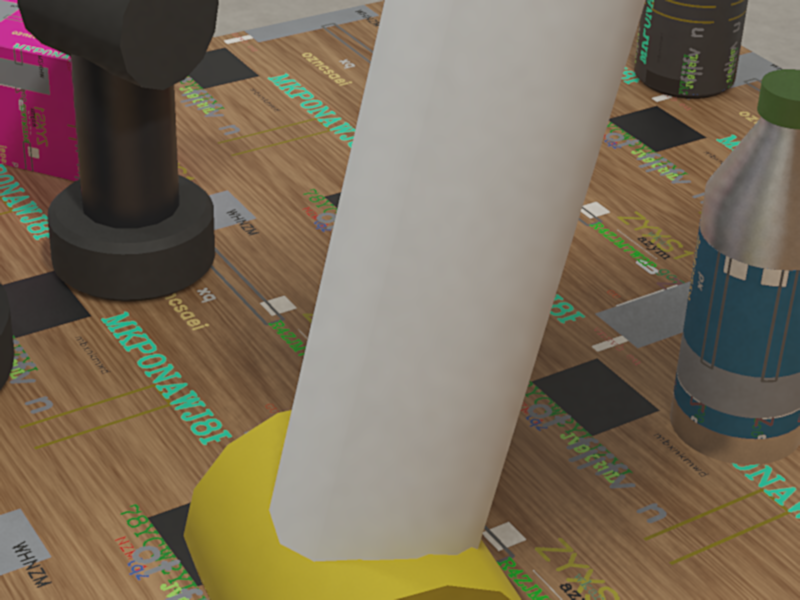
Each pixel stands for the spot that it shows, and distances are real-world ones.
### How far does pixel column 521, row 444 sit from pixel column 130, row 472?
17.8 cm.

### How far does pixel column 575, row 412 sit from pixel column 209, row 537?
30.9 cm.

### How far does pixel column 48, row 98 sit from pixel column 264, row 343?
21.2 cm.

